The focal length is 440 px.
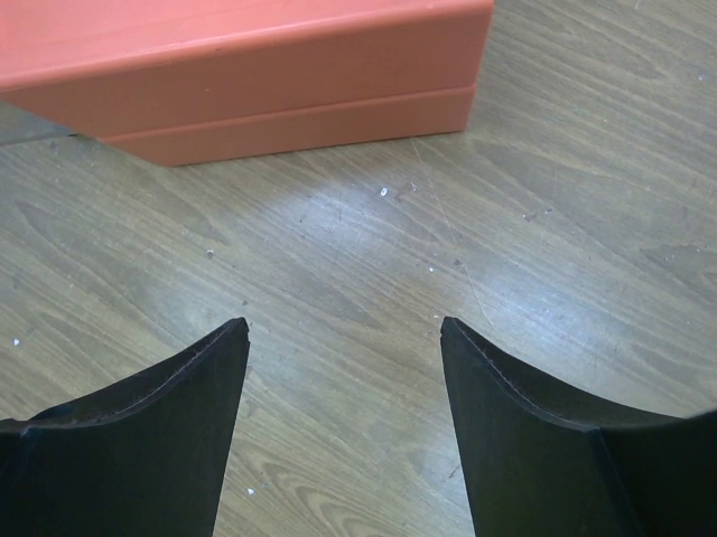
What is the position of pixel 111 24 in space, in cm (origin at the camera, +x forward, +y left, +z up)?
(19.0, 10.9, 10.8)

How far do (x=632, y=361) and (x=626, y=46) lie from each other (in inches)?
8.31

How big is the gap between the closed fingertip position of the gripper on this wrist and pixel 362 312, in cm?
16.8

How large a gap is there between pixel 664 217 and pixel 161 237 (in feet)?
1.183

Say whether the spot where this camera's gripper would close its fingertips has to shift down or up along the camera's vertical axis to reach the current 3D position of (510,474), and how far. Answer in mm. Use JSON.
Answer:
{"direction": "down", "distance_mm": 19}

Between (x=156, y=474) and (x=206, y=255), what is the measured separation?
10.67 inches

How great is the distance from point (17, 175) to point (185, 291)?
184 millimetres

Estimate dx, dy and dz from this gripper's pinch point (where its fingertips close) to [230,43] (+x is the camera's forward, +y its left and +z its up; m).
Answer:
(0.031, 0.048, 0.114)

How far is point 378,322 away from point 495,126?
0.524ft

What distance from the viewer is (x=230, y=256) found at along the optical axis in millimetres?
334

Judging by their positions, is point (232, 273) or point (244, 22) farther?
point (232, 273)

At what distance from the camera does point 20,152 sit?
366 millimetres

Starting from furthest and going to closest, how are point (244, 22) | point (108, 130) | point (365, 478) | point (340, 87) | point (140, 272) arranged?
point (140, 272)
point (365, 478)
point (108, 130)
point (340, 87)
point (244, 22)

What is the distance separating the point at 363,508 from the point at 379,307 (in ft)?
0.476

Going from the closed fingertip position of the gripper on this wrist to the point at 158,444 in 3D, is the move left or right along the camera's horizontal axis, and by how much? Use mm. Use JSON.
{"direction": "left", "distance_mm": 33}

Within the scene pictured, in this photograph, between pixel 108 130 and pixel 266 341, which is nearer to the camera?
pixel 108 130

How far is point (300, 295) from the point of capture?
1.064 ft

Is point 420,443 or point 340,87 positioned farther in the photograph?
point 420,443

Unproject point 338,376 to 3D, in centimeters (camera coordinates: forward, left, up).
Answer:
(31.8, 1.6, -7.6)

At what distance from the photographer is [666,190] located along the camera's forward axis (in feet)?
0.938

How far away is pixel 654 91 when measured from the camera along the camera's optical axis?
0.288 m

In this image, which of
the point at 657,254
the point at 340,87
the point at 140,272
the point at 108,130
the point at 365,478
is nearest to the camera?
the point at 340,87

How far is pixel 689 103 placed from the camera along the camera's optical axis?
11.20 inches

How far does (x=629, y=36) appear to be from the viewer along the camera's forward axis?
291 mm

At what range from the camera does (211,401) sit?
112 mm

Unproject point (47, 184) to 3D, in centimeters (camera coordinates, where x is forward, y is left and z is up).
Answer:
(36.1, 26.1, 7.2)

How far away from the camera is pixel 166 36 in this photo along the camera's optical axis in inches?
7.24
